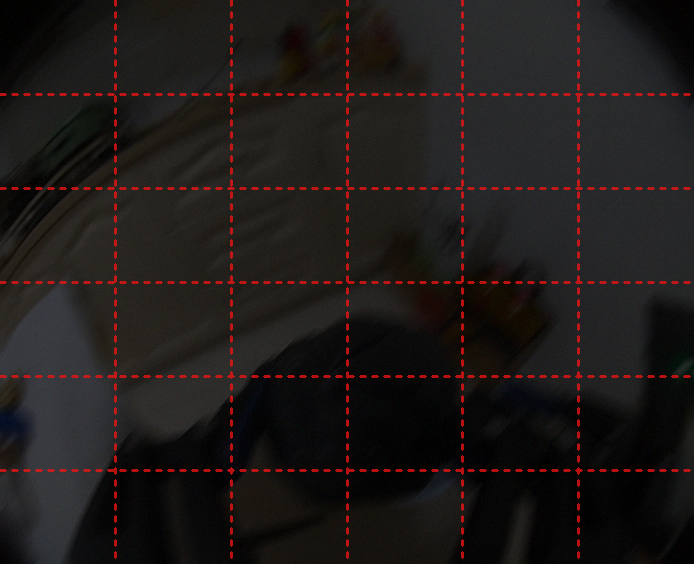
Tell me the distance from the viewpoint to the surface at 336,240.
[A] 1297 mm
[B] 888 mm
B
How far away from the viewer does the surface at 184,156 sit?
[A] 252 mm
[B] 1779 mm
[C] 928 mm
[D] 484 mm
D
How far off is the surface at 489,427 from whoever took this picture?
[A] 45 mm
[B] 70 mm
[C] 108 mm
B
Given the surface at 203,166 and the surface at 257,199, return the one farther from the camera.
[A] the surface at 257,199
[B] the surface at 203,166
A
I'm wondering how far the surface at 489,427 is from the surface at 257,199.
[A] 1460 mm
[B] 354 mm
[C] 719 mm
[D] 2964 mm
C
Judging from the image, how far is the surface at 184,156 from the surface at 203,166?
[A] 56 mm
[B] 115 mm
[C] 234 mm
A
